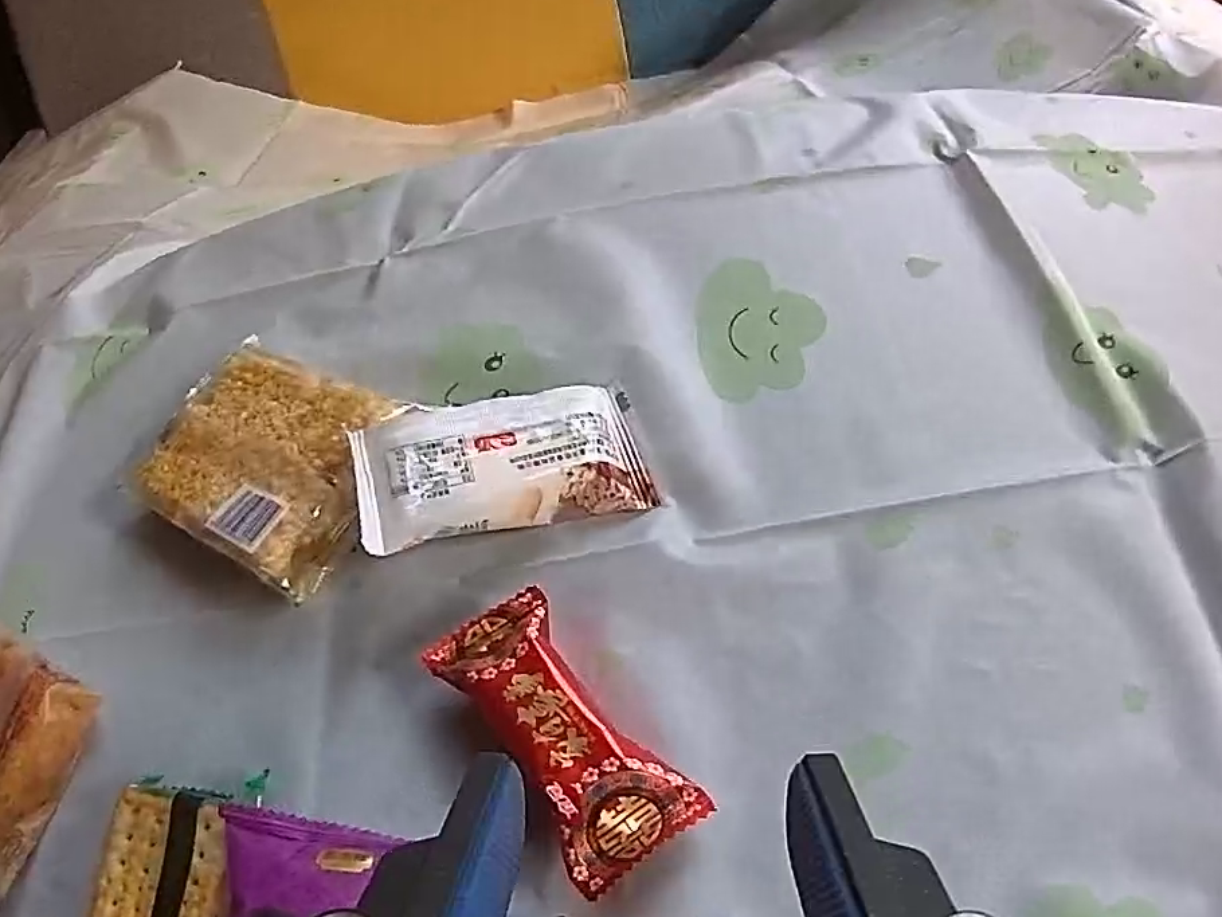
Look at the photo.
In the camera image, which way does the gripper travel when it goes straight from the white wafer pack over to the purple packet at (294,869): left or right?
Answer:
left
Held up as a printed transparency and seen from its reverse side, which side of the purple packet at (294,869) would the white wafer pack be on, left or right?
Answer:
left
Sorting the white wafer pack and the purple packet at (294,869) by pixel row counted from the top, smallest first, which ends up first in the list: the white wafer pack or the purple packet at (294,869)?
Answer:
the white wafer pack
